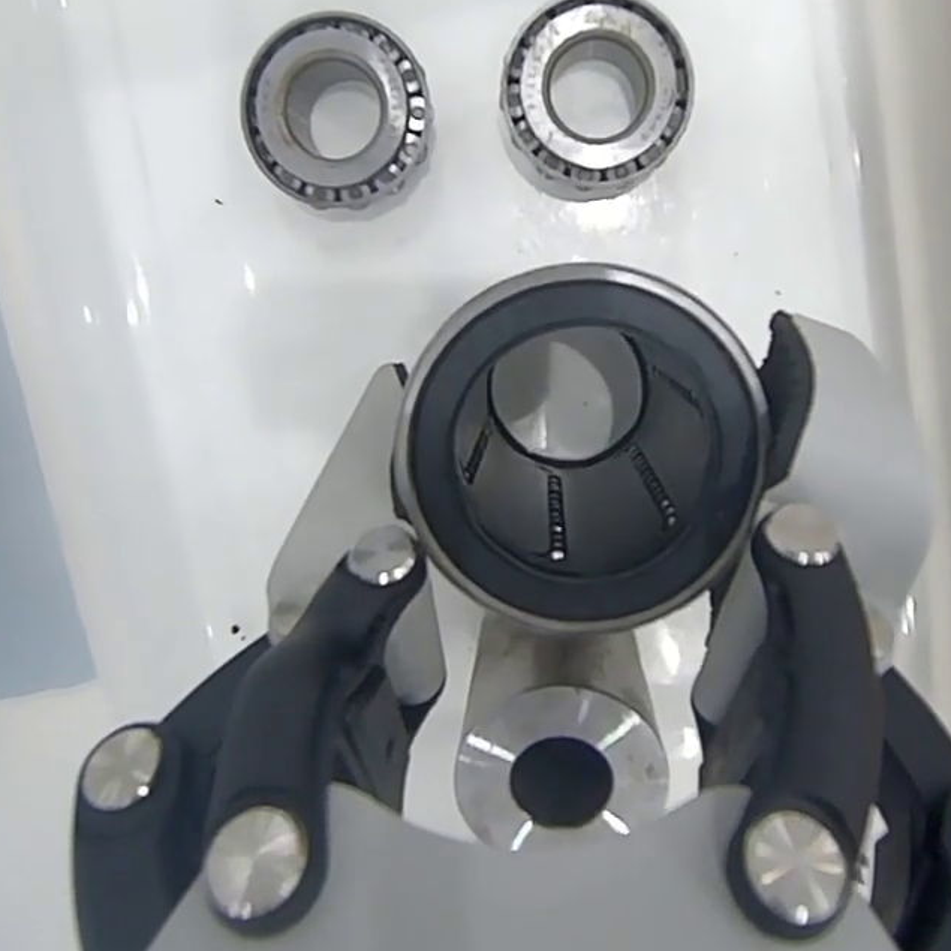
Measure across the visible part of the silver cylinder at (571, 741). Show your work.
True span: about 3.5 cm
Opposite edges: (465, 728), (666, 753)
Span in pixels = sqrt((666 - 465)^2 + (753 - 728)^2) = 203 px
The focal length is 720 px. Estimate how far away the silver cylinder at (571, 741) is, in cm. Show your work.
Depth = focal length * true span / span in pixels = 720 * 3.5 / 203 = 12.4 cm
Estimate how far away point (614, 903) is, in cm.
5.5
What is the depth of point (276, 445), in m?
0.165
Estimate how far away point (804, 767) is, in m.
0.063
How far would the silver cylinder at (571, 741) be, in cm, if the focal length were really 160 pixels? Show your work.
Depth = focal length * true span / span in pixels = 160 * 3.5 / 203 = 2.8 cm
